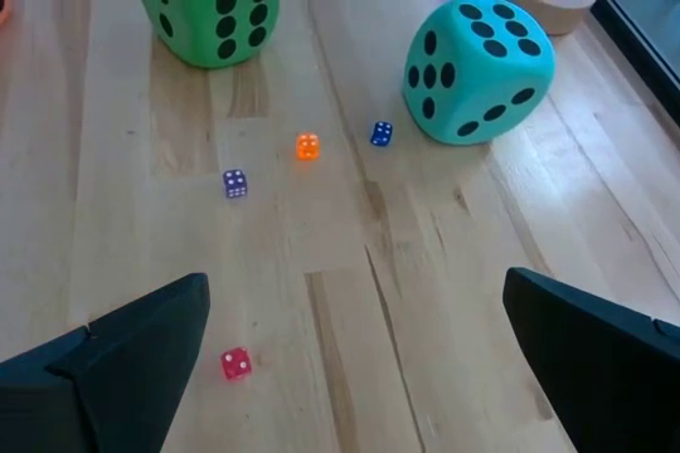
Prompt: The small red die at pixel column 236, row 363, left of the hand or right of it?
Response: Left!

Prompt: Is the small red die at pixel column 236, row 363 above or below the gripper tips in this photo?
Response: In the photo, the small red die at pixel column 236, row 363 is below the gripper tips.

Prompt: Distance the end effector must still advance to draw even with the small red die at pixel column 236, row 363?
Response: Around 0.077 m forward.

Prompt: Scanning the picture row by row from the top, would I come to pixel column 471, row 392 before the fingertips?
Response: No.

